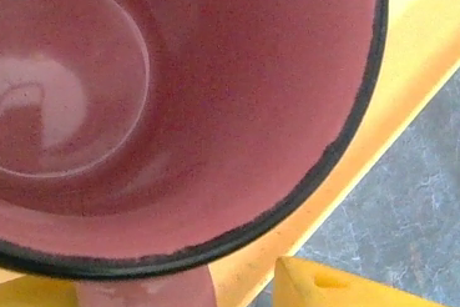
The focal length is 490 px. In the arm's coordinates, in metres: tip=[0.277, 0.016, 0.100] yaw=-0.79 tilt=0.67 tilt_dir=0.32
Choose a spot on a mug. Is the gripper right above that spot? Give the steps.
Mug: pixel (61, 51)
Spot straight below the gripper: (192, 280)
Gap right in the picture ≈ -0.023 m
Gap up in the picture ≈ 0.054 m
Picture right, in the arm's axes = (cos(yaw), sin(yaw)) = (cos(-0.79), sin(-0.79)) = (0.704, -0.710)
Picture up, in the arm's axes = (-sin(yaw), cos(yaw)) = (0.710, 0.704)
Move = gap right × picture right + gap up × picture up = -0.023 × (0.704, -0.710) + 0.054 × (0.710, 0.704) = (0.022, 0.054) m
Target = tip + move = (0.277, 0.016) + (0.022, 0.054) = (0.299, 0.070) m
Length of the move = √(0.022² + 0.054²) = 0.058 m
Lined up (within 0.02 m)? 0.058 ≥ 0.02, so no
